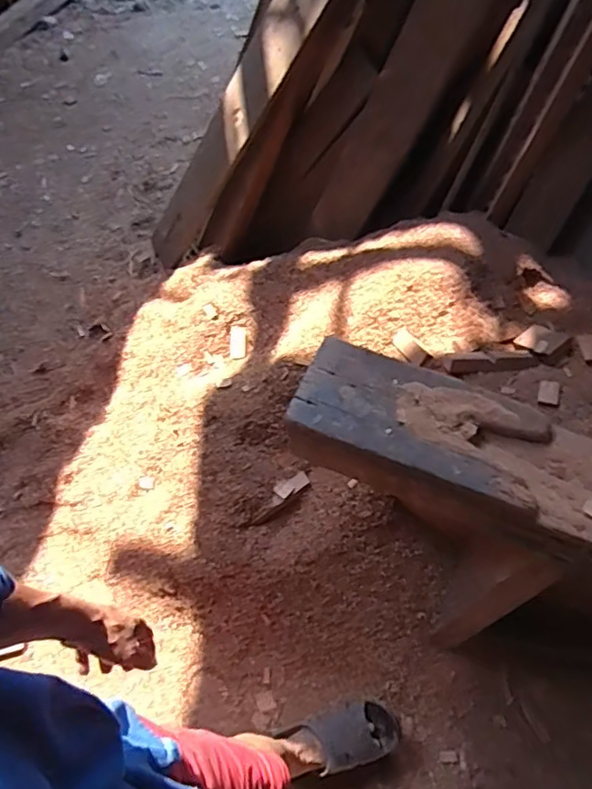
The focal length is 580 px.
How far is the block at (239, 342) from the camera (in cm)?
149.8
